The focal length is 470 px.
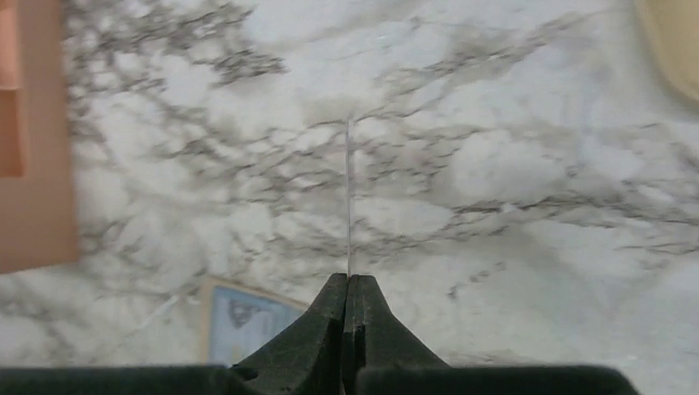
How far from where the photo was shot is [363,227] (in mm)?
329

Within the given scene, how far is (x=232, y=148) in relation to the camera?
37.9 cm

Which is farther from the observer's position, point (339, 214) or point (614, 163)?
point (339, 214)

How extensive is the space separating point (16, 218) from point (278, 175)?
250 mm

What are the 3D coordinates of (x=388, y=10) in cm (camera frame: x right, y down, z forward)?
(2.6, -12.3, 31.5)

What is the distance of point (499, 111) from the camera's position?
284mm

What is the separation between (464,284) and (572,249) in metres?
0.07

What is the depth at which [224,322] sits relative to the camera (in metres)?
0.38

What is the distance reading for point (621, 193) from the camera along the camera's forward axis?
0.836 ft

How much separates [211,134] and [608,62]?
28.9 cm

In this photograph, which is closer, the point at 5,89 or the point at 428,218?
the point at 428,218

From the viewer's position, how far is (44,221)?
0.45 m

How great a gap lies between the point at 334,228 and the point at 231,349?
0.13 m

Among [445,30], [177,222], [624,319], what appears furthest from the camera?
[177,222]

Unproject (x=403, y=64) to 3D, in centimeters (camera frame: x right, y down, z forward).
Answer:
(3.6, -8.7, 31.2)

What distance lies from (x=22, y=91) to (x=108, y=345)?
247 millimetres

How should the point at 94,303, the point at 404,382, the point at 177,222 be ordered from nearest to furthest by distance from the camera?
1. the point at 404,382
2. the point at 177,222
3. the point at 94,303

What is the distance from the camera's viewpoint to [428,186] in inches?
12.07

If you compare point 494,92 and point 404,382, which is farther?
point 494,92

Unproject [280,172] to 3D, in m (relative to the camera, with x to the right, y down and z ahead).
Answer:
(-0.052, -0.019, 0.359)

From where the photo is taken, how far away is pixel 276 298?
14.30 inches

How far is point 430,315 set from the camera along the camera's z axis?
0.31 metres

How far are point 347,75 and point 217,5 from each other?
0.428 ft
